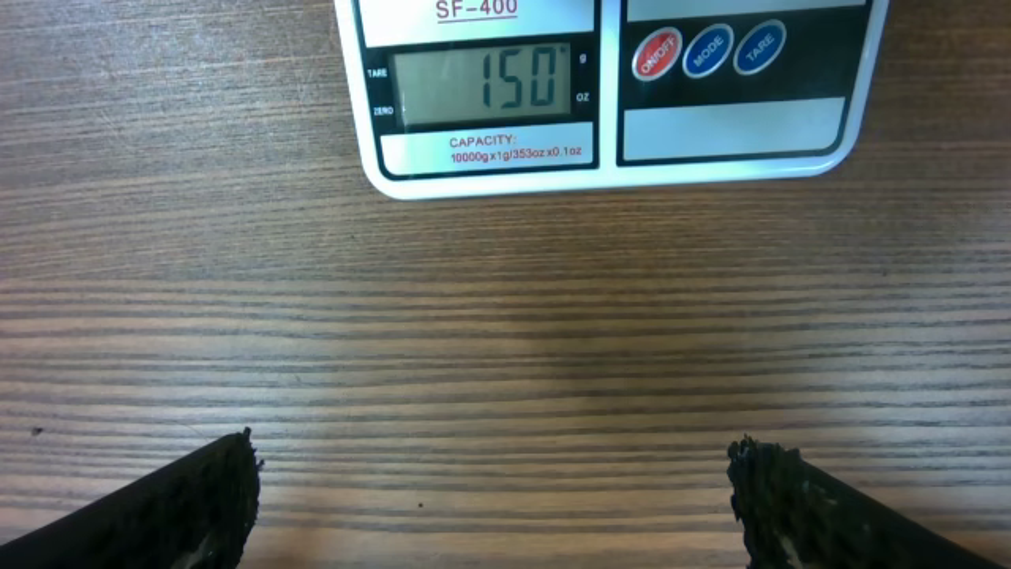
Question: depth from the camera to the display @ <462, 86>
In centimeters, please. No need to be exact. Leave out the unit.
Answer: 15

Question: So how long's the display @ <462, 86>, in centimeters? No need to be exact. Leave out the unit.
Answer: 5

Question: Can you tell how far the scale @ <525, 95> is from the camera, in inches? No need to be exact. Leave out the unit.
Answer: 6

